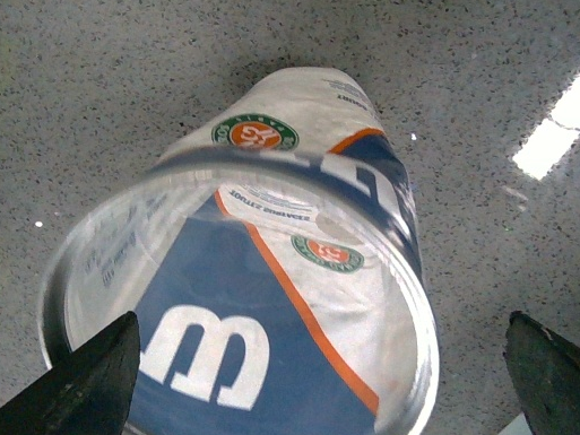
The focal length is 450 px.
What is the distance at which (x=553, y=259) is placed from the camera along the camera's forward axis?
29.3cm

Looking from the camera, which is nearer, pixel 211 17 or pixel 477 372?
pixel 211 17

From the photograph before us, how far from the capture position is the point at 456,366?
32.4cm

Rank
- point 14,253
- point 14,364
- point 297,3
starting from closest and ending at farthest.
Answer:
point 297,3, point 14,253, point 14,364

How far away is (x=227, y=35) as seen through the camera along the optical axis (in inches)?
10.26

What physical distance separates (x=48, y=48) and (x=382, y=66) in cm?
19.8

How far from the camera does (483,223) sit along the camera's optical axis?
0.946ft

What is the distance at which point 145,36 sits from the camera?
26.3 centimetres

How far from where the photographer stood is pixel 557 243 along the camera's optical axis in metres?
0.290

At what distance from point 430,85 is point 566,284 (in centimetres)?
16.1

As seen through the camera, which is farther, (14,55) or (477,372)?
(477,372)

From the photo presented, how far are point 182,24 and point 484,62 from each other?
17.2 centimetres

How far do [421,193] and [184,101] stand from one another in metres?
0.156

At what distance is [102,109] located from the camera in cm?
27.9

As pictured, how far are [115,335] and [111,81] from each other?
227 mm

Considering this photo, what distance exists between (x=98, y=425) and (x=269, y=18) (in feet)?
0.763

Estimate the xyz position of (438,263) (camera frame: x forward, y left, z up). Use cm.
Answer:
(29.9, -9.7, -3.1)

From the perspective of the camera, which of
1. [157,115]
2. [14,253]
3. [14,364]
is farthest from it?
[14,364]

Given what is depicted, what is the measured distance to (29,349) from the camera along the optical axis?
1.128 feet

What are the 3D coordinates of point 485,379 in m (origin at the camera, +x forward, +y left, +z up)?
(0.326, -0.142, -0.118)

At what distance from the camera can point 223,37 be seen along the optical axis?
26.1cm

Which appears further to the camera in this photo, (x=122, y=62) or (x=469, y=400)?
(x=469, y=400)

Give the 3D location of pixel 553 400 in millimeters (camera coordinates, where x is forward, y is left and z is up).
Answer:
(84, -50, -34)
